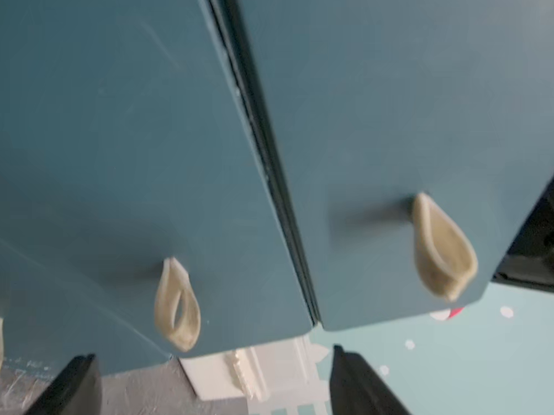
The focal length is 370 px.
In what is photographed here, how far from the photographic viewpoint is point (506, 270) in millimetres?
219

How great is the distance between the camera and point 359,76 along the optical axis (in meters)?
0.070

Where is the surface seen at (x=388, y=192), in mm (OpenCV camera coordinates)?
(27, -4, 103)

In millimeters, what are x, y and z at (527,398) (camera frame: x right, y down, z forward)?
(375, 270, 685)

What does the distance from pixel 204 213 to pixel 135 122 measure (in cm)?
3.5

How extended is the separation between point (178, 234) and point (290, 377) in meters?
0.348

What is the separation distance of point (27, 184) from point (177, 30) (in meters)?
0.047

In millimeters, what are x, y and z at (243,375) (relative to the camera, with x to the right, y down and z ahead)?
(-36, 154, 384)

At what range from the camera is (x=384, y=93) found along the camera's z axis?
7.4 centimetres

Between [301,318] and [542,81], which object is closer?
[542,81]

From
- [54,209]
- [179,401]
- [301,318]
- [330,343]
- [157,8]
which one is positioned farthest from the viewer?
[330,343]

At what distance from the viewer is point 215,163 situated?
0.261 feet

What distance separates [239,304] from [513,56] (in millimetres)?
107

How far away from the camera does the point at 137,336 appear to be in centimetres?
15.1

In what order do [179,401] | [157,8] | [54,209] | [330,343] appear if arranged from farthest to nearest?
[330,343], [179,401], [54,209], [157,8]

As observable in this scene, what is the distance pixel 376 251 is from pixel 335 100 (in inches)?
2.61

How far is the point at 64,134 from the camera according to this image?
0.063 metres

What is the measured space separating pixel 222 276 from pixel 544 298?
2.606ft

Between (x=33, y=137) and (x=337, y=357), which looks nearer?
(x=33, y=137)

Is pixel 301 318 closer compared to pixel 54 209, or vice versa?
pixel 54 209

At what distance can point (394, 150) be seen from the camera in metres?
0.089

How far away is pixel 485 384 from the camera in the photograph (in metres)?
0.703

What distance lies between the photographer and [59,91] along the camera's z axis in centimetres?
5.5
